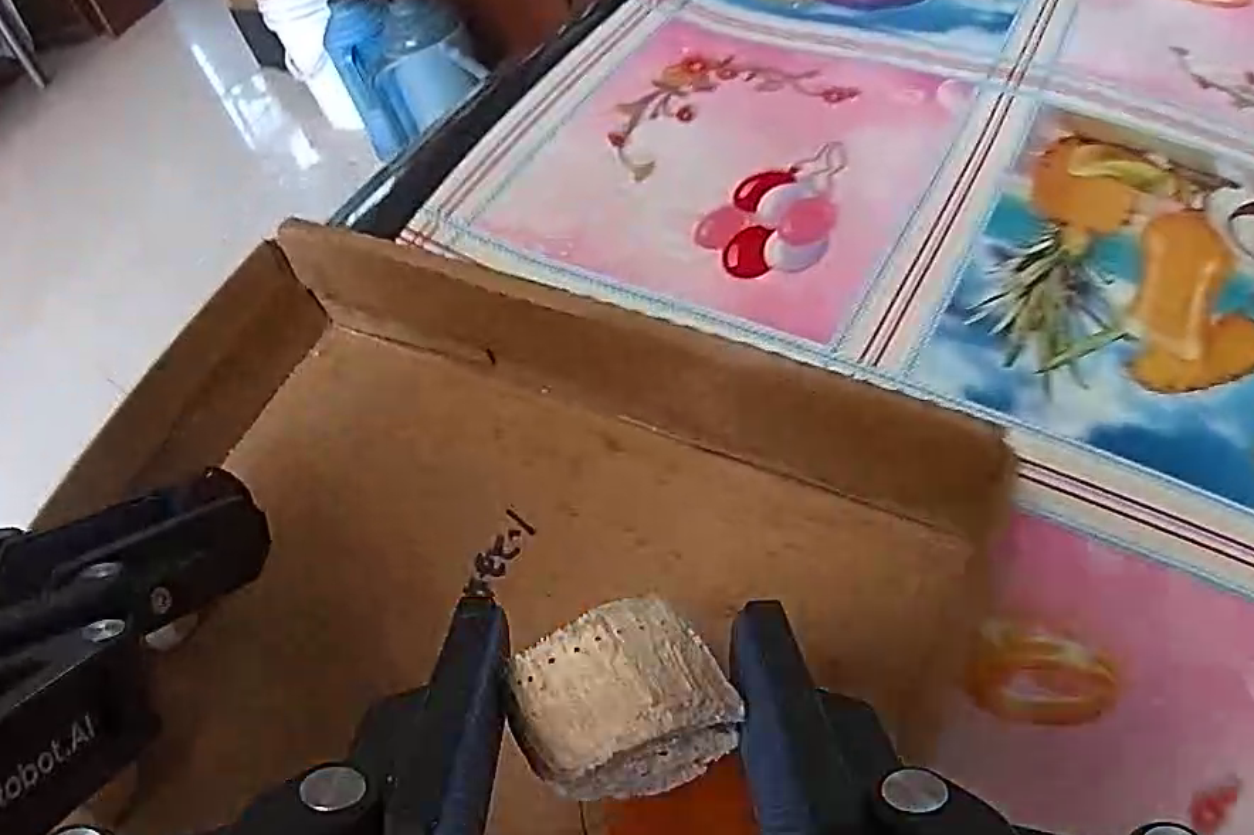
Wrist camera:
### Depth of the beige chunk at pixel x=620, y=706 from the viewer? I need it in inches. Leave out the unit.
4.1

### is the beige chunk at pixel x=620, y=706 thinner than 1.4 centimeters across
No

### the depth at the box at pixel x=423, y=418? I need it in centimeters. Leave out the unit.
22.4

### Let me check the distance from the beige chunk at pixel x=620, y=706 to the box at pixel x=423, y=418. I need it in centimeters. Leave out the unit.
13.4

